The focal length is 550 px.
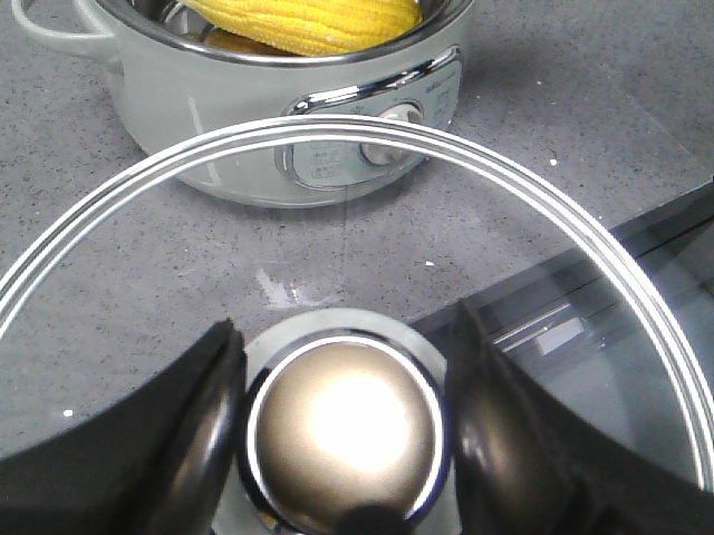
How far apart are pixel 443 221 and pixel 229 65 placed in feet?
0.60

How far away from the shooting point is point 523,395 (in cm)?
9.0

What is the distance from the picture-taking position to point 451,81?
31.5 centimetres

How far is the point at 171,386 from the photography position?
0.09 m

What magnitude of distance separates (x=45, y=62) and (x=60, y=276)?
204 mm

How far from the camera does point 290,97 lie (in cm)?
27.5

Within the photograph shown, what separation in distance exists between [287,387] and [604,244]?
11.5cm

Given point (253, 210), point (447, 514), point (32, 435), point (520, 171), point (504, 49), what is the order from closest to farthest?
point (447, 514) < point (520, 171) < point (32, 435) < point (253, 210) < point (504, 49)

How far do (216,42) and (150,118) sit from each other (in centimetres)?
10.9

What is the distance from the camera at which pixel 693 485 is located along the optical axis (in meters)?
0.07

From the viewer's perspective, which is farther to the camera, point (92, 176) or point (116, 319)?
point (92, 176)

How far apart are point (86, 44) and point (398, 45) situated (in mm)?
158

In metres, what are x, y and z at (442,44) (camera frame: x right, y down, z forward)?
(0.045, -0.106, 0.294)

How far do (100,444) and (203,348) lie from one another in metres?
0.03

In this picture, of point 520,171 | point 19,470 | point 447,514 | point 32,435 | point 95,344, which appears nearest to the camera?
point 19,470

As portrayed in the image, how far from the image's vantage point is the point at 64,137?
0.40m

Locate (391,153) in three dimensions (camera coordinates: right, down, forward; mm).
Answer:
(19, -53, 322)

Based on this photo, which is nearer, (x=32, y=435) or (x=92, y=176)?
(x=32, y=435)

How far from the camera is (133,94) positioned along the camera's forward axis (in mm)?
310

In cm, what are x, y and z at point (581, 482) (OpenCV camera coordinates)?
(2.7, 2.9, 6.8)

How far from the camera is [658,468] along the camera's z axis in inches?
2.82

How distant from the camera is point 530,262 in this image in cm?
36.9

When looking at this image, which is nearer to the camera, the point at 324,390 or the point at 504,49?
the point at 324,390
